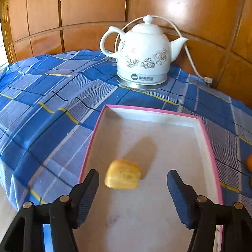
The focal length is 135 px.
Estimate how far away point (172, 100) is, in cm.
31.0
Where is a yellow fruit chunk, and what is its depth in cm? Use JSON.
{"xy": [123, 173], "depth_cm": 15.9}
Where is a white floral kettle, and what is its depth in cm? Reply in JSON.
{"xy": [144, 53], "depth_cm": 26.8}
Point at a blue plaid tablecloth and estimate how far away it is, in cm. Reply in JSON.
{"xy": [46, 106], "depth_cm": 26.3}
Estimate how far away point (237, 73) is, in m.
0.34
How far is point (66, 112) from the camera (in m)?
0.24
